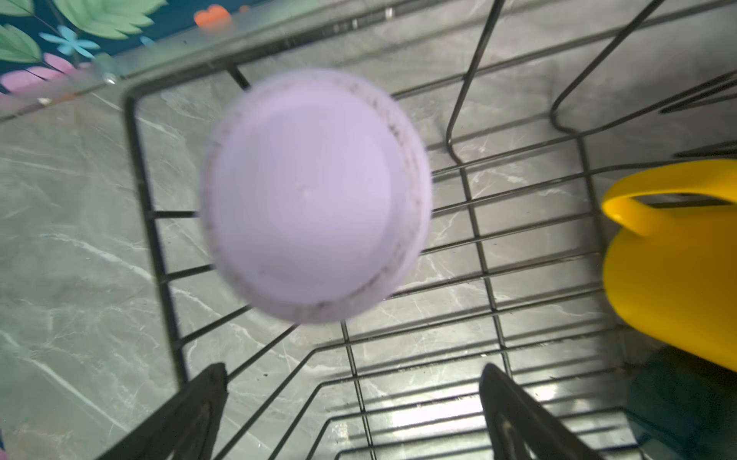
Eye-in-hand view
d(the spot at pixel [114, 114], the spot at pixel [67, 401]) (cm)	26
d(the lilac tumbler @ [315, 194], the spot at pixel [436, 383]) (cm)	21
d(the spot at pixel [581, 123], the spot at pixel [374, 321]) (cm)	22
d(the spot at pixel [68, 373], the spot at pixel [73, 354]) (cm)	2
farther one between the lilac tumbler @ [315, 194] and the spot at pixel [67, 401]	spot at pixel [67, 401]
